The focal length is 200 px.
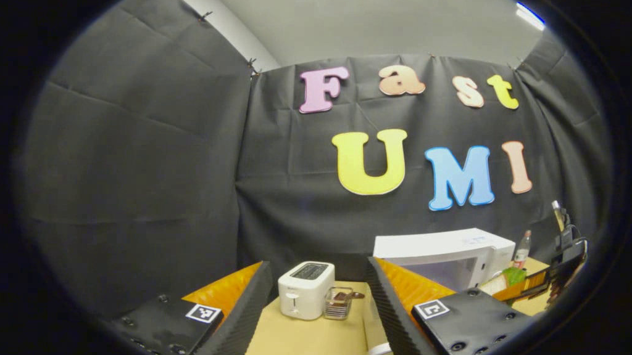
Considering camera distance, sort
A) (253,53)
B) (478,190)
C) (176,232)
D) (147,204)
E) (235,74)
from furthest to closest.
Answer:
(253,53), (235,74), (478,190), (176,232), (147,204)

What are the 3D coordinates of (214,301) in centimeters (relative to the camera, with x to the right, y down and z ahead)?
(-5.6, 7.8, 7.8)

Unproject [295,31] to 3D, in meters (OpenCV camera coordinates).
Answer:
(-0.260, -2.071, 1.802)

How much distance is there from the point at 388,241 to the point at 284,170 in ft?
1.929

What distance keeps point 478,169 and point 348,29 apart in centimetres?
225.6

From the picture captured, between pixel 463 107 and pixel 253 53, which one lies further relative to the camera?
pixel 253 53

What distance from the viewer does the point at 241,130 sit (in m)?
1.001

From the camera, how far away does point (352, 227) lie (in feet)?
2.672

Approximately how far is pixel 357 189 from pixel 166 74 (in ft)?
3.327

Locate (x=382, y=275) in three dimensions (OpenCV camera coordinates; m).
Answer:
(0.044, 0.074, 0.110)

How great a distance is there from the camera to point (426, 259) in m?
0.406

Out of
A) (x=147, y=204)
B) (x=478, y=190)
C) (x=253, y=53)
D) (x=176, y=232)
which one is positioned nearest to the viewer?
(x=147, y=204)

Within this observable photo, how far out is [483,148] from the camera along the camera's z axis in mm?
723

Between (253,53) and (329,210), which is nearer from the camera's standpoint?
(329,210)

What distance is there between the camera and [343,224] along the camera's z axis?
0.825m

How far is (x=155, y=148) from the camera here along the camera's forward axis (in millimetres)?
531

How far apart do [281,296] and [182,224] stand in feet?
1.524

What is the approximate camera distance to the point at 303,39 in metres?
1.945

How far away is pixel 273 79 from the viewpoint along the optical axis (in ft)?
3.706

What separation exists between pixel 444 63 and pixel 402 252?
48.28 inches

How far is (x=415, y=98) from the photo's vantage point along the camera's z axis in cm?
86.2

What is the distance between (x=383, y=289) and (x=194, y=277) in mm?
814

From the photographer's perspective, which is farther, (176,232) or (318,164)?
(318,164)
